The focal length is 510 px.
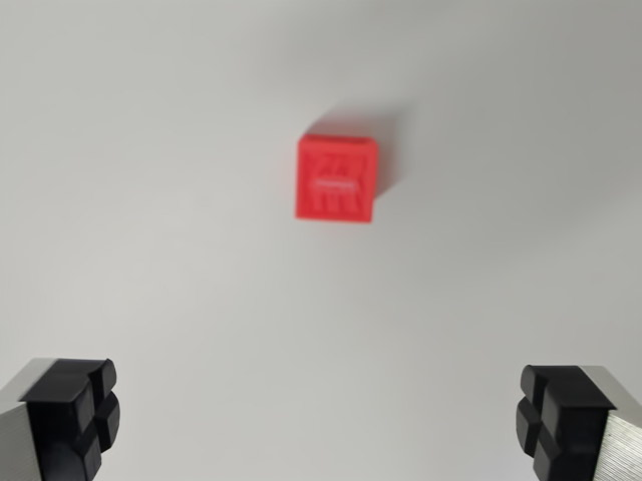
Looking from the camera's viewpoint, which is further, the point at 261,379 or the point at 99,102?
the point at 261,379

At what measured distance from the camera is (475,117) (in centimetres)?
37.6

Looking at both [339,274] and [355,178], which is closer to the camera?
[355,178]

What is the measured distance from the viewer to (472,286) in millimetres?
416

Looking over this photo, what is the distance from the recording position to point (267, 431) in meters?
0.459

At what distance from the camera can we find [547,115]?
37.5cm

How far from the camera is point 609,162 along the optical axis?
1.264 feet

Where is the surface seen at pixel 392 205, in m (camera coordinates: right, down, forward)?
(0.050, -0.028, 0.397)

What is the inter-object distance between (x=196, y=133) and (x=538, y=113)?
0.253 meters

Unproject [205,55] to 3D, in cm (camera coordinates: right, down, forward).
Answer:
(-8.9, -13.3, 36.5)

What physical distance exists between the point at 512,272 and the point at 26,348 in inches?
16.20

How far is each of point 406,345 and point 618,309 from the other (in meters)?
0.175

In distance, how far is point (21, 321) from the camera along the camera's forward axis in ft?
1.405

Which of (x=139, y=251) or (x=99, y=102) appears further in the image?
(x=139, y=251)

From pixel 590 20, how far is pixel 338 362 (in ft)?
1.056

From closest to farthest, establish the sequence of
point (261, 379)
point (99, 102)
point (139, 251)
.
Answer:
point (99, 102)
point (139, 251)
point (261, 379)

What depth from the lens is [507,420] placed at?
453mm

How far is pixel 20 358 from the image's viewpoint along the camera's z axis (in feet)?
1.440

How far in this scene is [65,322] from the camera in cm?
42.8

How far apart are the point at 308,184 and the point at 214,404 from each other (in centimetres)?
23.0

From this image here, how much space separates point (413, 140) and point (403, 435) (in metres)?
0.262

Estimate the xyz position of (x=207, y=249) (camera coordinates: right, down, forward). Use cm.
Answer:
(-9.8, 0.6, 40.8)

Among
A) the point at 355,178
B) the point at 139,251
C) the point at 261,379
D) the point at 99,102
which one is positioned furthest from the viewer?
the point at 261,379
